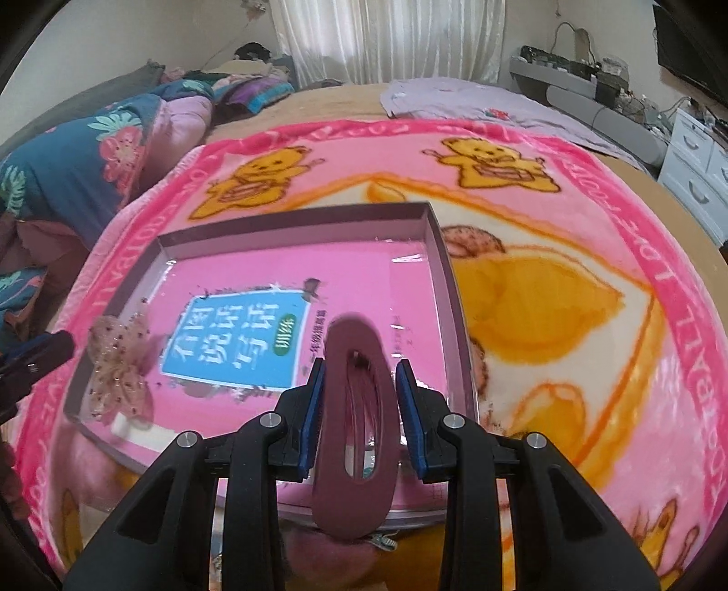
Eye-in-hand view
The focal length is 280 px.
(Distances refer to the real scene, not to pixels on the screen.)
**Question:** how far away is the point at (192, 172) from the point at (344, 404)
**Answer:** It's about 55.3 cm.

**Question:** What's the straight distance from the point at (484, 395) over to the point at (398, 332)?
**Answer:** That's roughly 7.1 cm.

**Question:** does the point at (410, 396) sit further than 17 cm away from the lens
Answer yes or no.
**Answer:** No

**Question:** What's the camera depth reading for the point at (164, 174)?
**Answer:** I'd estimate 52.8 cm.

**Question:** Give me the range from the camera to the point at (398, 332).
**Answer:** It's roughly 18.5 cm from the lens.

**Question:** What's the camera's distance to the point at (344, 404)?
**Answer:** Estimated at 10.8 cm.

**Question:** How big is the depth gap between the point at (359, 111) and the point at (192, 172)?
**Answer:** It's 22.9 cm farther away.

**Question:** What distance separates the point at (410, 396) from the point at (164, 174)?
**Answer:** Approximately 76.4 cm.

